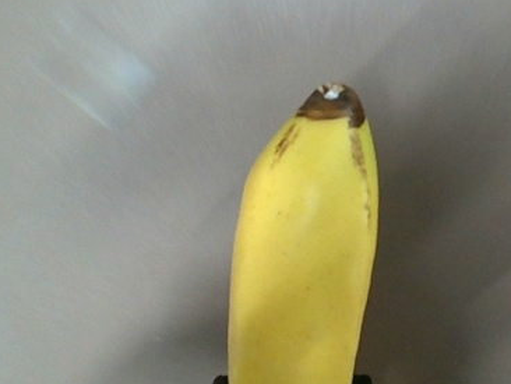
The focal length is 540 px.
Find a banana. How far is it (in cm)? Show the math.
Pixel: (309, 217)
Opposite edges: (231, 299), (361, 315)
Size in the image = √((361 − 231)² + (315 − 299)²) = 131 px
Actual size ≈ 3.3 cm
Depth = focal length × actual size ÷ size in the image = 540 × 3.3 ÷ 131 = 13.6 cm
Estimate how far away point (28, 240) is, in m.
0.175
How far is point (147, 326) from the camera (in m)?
0.185
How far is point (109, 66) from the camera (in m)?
0.162
